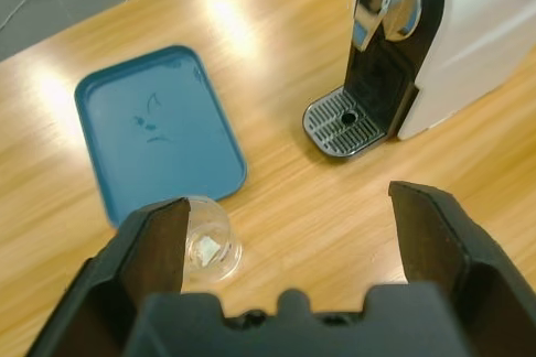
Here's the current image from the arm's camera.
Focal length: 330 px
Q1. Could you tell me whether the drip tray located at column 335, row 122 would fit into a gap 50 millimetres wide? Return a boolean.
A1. false

